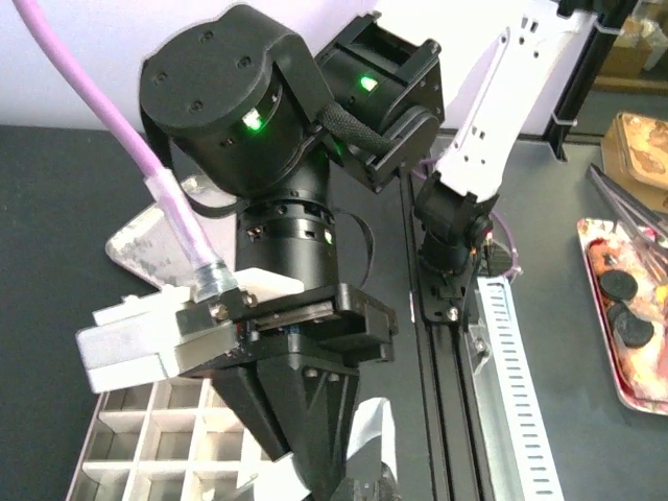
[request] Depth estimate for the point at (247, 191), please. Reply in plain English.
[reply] 230 millimetres from the camera.
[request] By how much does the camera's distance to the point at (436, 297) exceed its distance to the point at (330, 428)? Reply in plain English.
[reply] Roughly 348 millimetres.
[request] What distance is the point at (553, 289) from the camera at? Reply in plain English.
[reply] 587 millimetres.
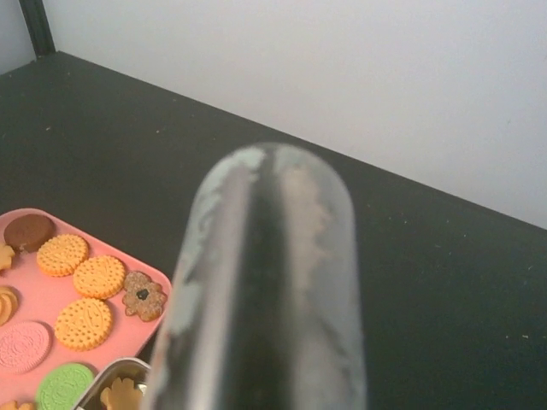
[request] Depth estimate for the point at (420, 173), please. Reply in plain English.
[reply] 541 millimetres from the camera.
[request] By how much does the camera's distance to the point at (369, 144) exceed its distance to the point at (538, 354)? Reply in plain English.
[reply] Roughly 183 millimetres.
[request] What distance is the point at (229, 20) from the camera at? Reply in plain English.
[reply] 521 millimetres.
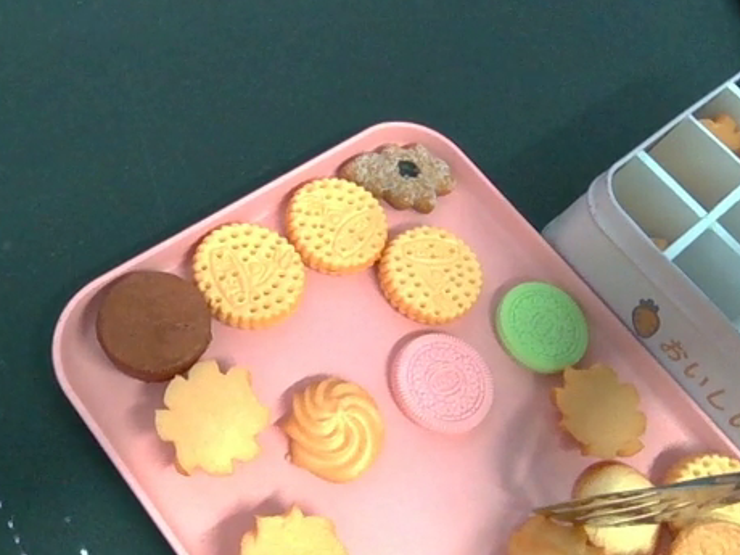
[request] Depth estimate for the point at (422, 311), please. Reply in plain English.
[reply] 309 millimetres from the camera.
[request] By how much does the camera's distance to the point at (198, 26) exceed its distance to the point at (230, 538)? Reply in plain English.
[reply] Roughly 111 millimetres.
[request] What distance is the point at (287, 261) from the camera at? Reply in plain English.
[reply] 299 millimetres.
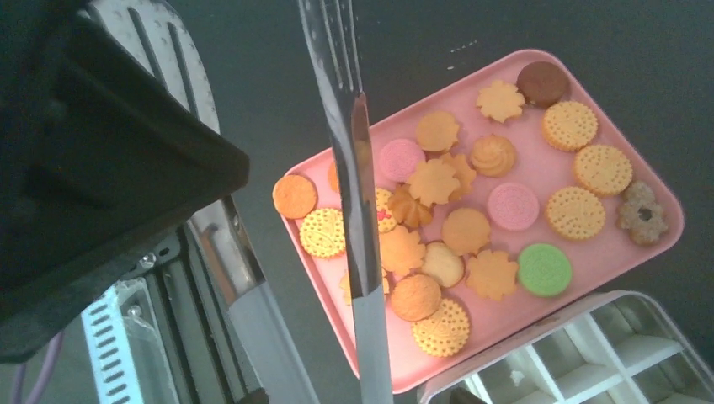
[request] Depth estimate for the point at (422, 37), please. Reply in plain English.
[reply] 389 millimetres from the camera.
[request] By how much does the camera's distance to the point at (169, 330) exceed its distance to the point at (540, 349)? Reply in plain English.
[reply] Roughly 46 millimetres.
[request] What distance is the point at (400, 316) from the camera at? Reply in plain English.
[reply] 301 millimetres.
